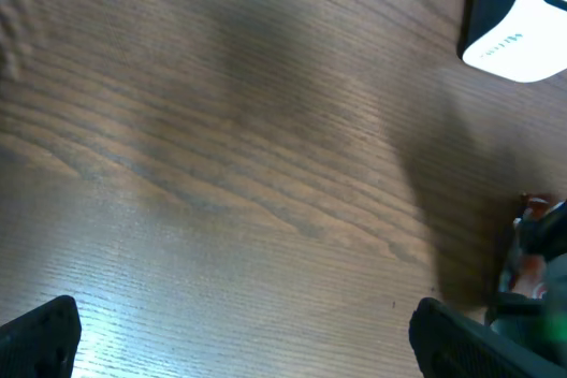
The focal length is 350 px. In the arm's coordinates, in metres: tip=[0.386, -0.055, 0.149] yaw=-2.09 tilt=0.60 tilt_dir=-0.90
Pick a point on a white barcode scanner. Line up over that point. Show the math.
White barcode scanner: at (523, 43)
Going straight down, the gripper lands at: (187, 261)
Error right in the picture ~ 0.258 m
Error up in the picture ~ 0.173 m
Picture right, in the arm's axes = (cos(yaw), sin(yaw)) = (cos(-2.09), sin(-2.09)) = (-0.496, -0.868)
Picture up, in the arm's axes = (-sin(yaw), cos(yaw)) = (0.868, -0.496)
Move = error right * picture right + error up * picture up = 0.258 * (-0.496, -0.868) + 0.173 * (0.868, -0.496) = (0.022, -0.310) m
New position = tip + move = (0.386, -0.055) + (0.022, -0.310) = (0.408, -0.365) m
Length of the move = sqrt(0.022**2 + (-0.310)**2) = 0.311 m
Lined up to begin with (within 0.02 m)? 0.311 >= 0.02, so no
